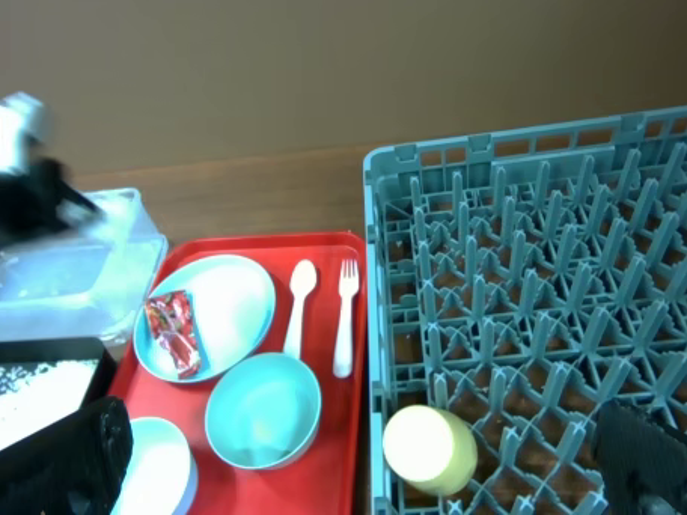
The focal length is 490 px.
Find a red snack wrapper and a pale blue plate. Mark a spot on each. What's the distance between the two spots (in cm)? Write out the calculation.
Red snack wrapper: pixel (167, 312), depth ≈ 62.1 cm
Pale blue plate: pixel (228, 283), depth ≈ 65.3 cm
Gap across the image ≈ 7.6 cm
Depth gap = 65.3 − 62.1 = 3.2 cm
Distance = √(gap across the image² + depth gap²) = √(7.6² + 3.2²) = 8.2 cm
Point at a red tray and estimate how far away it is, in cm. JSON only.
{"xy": [305, 490], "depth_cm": 47.1}
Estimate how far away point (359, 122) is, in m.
0.79
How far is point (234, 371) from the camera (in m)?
0.52
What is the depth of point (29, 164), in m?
0.40
